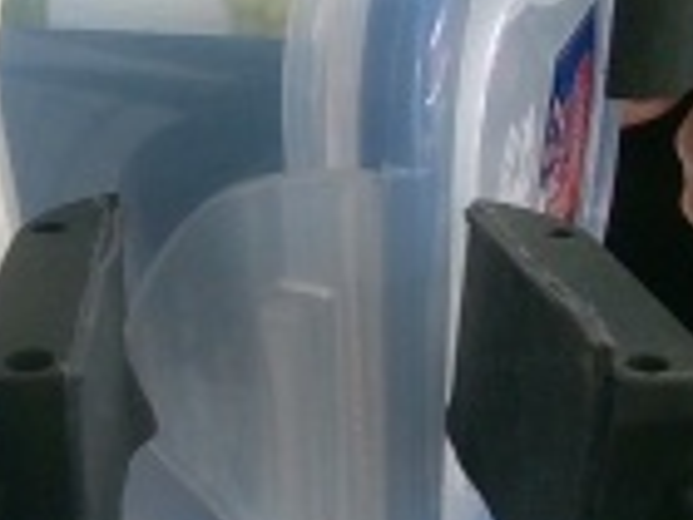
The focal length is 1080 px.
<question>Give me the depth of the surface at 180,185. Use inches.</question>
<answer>5.1 inches</answer>
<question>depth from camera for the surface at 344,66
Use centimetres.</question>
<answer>11.0 centimetres</answer>
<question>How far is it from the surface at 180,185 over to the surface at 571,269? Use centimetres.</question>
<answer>5.2 centimetres</answer>
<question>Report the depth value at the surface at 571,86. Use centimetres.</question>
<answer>18.4 centimetres</answer>
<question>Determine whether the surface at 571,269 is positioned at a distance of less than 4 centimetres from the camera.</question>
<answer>nope</answer>
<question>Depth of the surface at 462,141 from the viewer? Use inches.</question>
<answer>5.1 inches</answer>
